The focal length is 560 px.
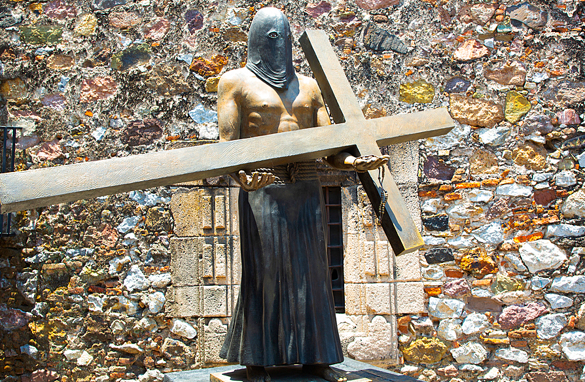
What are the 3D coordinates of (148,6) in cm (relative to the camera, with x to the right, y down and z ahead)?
(-119, -153, 462)

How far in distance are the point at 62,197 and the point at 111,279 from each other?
2.47 meters

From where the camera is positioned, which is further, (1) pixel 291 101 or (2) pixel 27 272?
(2) pixel 27 272

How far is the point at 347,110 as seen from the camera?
8.47 ft

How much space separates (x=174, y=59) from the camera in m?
4.57

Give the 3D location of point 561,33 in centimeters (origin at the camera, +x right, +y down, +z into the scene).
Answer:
(225, -132, 461)

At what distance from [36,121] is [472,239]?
11.8 feet

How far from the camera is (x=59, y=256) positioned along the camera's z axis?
4.31 m

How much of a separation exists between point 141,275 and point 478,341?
2681 mm

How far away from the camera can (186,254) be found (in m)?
4.34

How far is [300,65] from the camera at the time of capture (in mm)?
4587

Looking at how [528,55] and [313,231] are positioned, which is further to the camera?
[528,55]

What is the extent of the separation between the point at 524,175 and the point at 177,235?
2.83 metres

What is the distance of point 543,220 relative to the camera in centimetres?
444

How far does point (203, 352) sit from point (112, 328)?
0.71 meters

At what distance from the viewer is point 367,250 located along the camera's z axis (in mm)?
4455

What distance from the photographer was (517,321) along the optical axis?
436 cm

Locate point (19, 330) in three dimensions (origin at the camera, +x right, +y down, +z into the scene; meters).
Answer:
(-2.05, 1.05, 4.23)

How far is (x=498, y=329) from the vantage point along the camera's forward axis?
4.36 metres

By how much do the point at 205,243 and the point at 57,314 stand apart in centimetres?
121

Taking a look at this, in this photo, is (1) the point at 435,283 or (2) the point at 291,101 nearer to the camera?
(2) the point at 291,101
